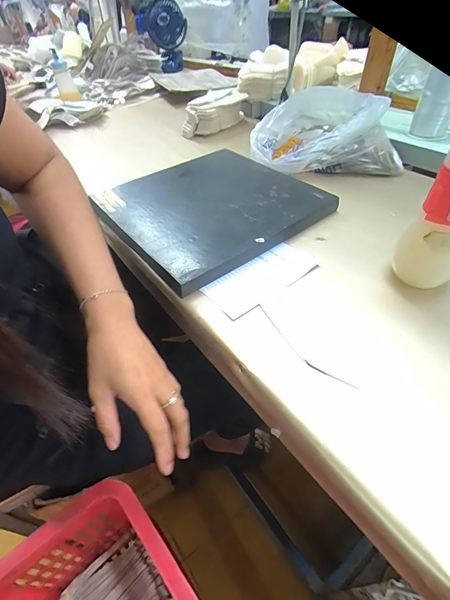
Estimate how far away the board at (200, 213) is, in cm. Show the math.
Edges: (91, 196), (338, 205)
True size ≈ 41.8 cm
Apparent size = √((338 − 91)² + (205 − 196)²) = 247 px
Focal length ≈ 310 px
Distance = focal length × true size / apparent size = 310 × 41.8 / 247 = 52.5 cm
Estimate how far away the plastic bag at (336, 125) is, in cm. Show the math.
Edges: (250, 149), (397, 151)
True size ≈ 29.5 cm
Apparent size = √((397 − 250)² + (151 − 149)²) = 147 px
Distance = focal length × true size / apparent size = 310 × 29.5 / 147 = 62.2 cm
